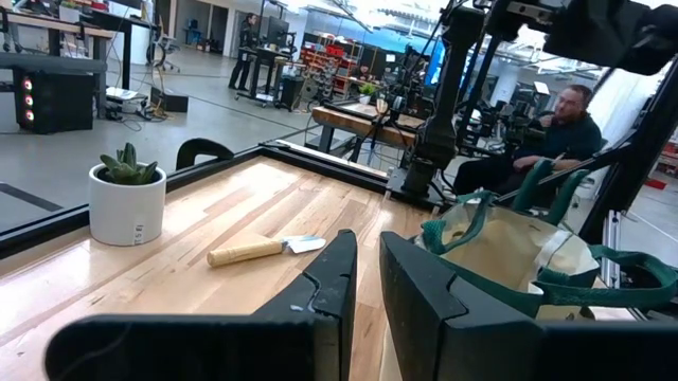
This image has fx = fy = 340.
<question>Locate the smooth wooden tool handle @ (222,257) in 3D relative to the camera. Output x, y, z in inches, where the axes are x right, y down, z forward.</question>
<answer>-5.3, 2.9, 15.4</answer>
